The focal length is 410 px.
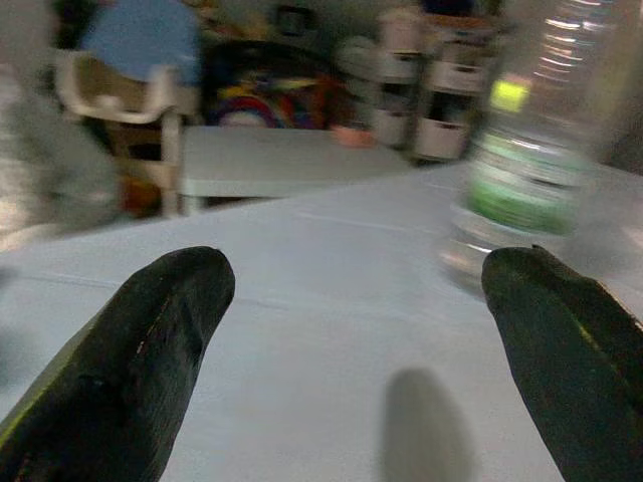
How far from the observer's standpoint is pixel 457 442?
0.153 m

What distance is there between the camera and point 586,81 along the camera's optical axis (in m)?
0.193

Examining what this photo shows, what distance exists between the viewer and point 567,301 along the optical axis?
7.1 cm

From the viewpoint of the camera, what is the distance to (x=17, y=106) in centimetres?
87.7

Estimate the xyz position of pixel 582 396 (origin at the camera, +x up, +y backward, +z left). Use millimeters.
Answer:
(-26, -66, -42)

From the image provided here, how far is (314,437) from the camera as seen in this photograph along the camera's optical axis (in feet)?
0.482

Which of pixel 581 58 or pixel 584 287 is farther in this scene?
pixel 581 58

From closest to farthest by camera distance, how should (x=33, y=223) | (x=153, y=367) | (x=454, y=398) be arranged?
(x=153, y=367), (x=454, y=398), (x=33, y=223)

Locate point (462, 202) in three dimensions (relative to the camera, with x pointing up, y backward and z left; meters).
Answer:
(0.021, -0.255, -0.088)

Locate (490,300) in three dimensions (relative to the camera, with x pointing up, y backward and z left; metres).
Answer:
(-0.016, -0.099, -0.041)

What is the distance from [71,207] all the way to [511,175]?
41.01 inches

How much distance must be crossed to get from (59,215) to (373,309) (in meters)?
0.979

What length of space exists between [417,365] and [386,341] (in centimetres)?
1.8

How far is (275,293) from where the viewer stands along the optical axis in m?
0.218

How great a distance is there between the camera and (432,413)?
6.44 inches

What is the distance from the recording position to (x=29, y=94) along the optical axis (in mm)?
921

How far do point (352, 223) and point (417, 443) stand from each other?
17.9 centimetres

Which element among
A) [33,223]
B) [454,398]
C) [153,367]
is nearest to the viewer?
[153,367]

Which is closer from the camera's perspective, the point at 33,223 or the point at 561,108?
the point at 561,108

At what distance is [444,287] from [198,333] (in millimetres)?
192

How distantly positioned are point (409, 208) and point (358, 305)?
15.2 cm

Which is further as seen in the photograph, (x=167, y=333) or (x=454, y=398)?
(x=454, y=398)

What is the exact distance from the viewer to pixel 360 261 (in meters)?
0.259
